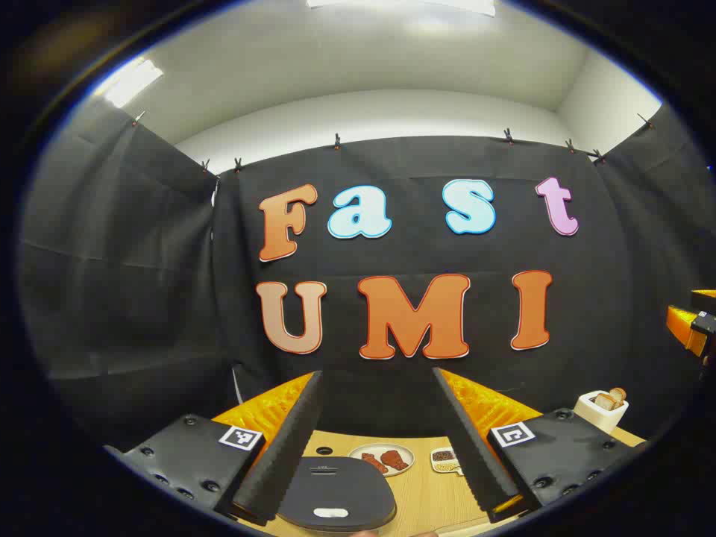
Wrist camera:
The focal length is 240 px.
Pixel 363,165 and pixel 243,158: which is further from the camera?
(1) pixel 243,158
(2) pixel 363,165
1
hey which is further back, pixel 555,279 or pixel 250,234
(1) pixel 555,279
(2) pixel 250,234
2
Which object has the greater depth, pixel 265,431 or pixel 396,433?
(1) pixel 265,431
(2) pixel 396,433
2
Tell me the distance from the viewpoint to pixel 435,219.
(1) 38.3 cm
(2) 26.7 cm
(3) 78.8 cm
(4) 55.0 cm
3
